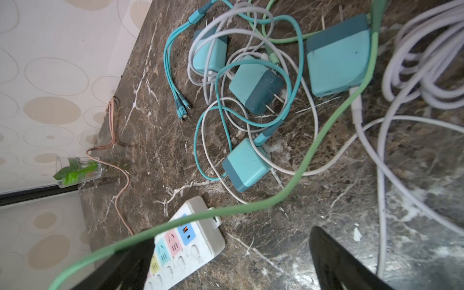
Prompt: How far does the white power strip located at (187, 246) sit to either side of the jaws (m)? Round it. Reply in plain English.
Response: The arm's lateral step to align the jaws with the white power strip located at (187, 246) is 0.06 metres left.

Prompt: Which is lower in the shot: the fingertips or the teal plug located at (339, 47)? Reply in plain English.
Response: The fingertips are lower in the shot.

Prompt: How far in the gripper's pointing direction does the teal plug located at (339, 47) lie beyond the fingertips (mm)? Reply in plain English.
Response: Along the tool axis, the teal plug located at (339, 47) sits beyond the tool tip by 77 millimetres.

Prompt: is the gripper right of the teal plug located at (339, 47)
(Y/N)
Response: N

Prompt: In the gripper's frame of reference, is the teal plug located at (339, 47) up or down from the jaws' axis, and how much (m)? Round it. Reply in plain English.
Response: The gripper's vertical error to the teal plug located at (339, 47), expressed in its own frame, is 0.09 metres up.

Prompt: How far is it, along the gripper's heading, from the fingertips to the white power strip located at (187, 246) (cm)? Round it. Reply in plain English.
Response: In the pointing direction, the distance still to close between the jaws and the white power strip located at (187, 246) is 8 centimetres.

